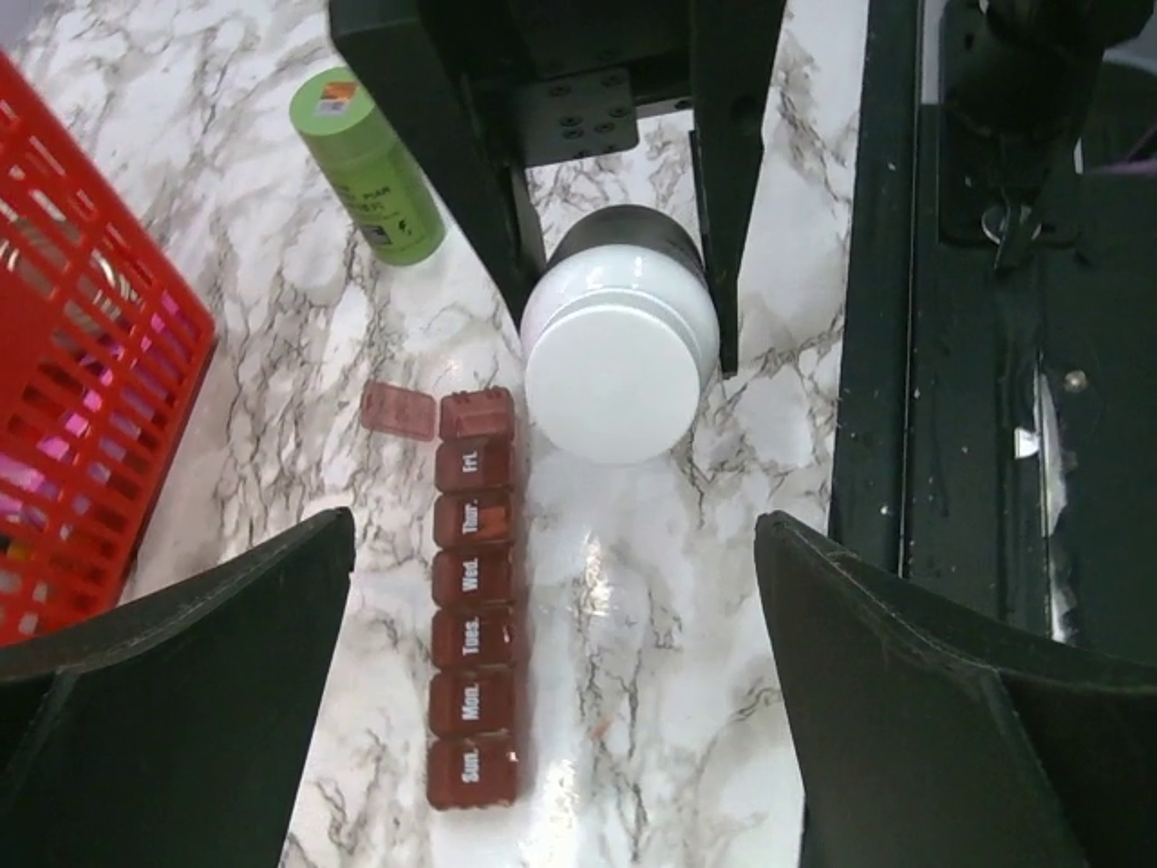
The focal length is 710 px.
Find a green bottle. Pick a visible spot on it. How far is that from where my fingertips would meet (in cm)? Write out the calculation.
Where the fingertips would meet: at (553, 532), depth ≈ 14.9 cm
Green bottle: at (355, 145), depth ≈ 36.1 cm
Forward = object depth − fingertip depth = 36.1 − 14.9 = 21.2 cm
Right of the fingertips ≈ -11.1 cm
Down from the fingertips ≈ -17.1 cm
Distance = √(forward² + right² + down²) = √(21.2² + (-11.1)² + (-17.1)²) = 29.4 cm
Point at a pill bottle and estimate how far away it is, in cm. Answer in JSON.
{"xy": [620, 324], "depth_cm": 15.0}
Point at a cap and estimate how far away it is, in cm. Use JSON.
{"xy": [335, 116], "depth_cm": 35.7}
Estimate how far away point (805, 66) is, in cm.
47.0
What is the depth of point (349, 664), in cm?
35.1
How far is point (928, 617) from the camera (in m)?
0.089
